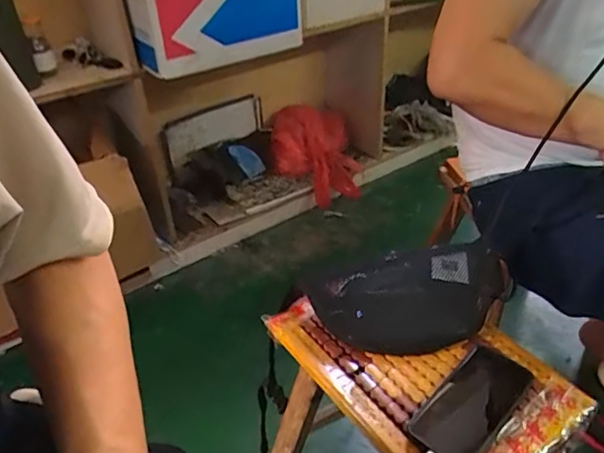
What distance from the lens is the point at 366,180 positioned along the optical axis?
6.193 feet

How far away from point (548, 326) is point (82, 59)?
1318 mm

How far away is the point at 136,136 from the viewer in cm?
135.5

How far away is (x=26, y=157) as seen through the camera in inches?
12.69

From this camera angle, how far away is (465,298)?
0.704 meters

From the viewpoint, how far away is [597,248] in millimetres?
733

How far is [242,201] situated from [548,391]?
3.831ft

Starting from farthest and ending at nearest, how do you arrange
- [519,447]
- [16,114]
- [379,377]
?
[379,377]
[519,447]
[16,114]

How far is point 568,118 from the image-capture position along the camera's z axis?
681mm

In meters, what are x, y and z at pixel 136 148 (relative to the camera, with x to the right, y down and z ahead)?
(-0.443, -0.207, 1.378)

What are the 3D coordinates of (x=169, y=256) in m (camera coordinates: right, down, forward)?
(-0.378, 0.087, 1.478)

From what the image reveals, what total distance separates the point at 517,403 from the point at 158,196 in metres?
1.090

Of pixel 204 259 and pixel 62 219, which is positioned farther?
pixel 204 259

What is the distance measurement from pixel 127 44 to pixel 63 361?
988mm

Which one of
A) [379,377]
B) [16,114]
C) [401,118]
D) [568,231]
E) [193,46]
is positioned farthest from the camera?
[401,118]

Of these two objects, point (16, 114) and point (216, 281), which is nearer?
point (16, 114)

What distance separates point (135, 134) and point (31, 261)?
3.495ft

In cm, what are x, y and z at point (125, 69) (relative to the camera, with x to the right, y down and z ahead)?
(-41.1, -36.5, 120.2)

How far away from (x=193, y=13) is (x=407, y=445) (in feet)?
3.027

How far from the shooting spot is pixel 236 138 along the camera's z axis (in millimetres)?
1761

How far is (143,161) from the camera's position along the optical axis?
54.68 inches

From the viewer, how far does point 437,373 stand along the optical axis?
647 millimetres

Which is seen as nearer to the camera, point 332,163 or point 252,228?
point 252,228
